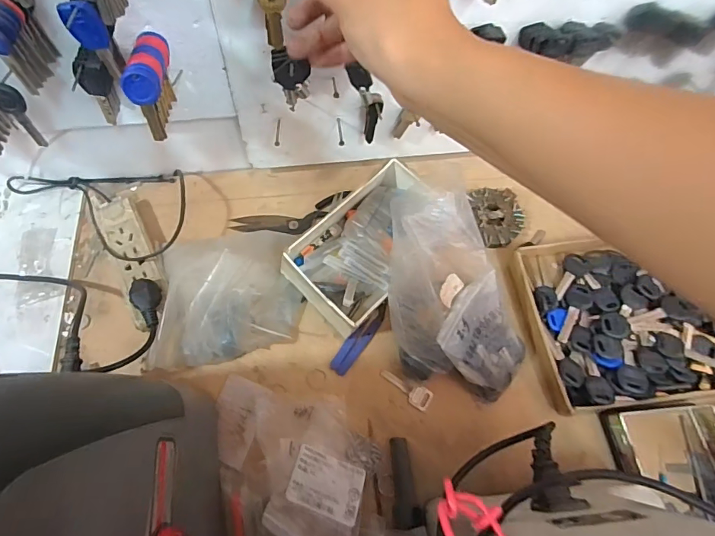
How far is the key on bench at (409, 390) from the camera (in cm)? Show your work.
Opposite edges: (382, 371), (429, 405)
Physical size: about 6.4 cm
Size in pixels = sqrt((429 - 382)^2 + (405 - 371)^2) = 58 px
Focal length: about 440 px
Depth = focal length * physical size / size in pixels = 440 * 6.4 / 58 = 48.6 cm
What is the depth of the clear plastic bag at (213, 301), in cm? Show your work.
Opposite edges: (164, 301), (302, 301)
Physical size: about 15.6 cm
Size in pixels = 302 - 164 = 138 px
Depth = focal length * physical size / size in pixels = 440 * 15.6 / 138 = 49.7 cm
